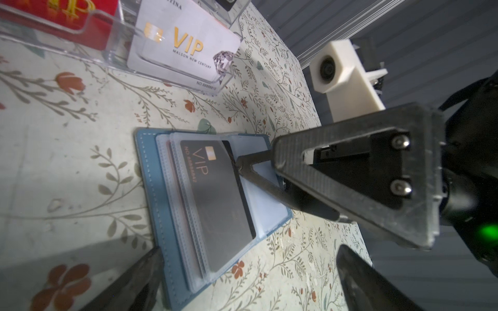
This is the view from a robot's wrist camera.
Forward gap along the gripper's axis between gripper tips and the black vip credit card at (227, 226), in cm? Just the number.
3.5
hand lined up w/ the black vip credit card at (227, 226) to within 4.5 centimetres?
Yes
